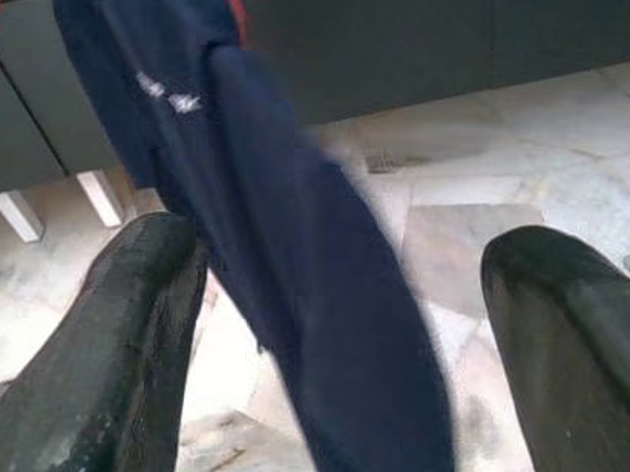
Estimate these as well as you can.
What's the depth of the spot at pixel <508, 454> in this frame?
A) 83.0 cm B) 150.4 cm
A
Identify the one closer to the camera: the spot at pixel <535, 426> or the spot at pixel <485, 442>.
A) the spot at pixel <485, 442> B) the spot at pixel <535, 426>
B
Depth reading at the spot at pixel <462, 59>?
A) 96.6 cm B) 151.4 cm
A
Tell me which of the spot at pixel <379, 68> and the spot at pixel <97, 207> is more distant from the lens.
A) the spot at pixel <379, 68> B) the spot at pixel <97, 207>
B
What's the depth to the spot at pixel <529, 206>?
A) 497.6 cm B) 1048.5 cm C) 112.1 cm D) 236.2 cm
C
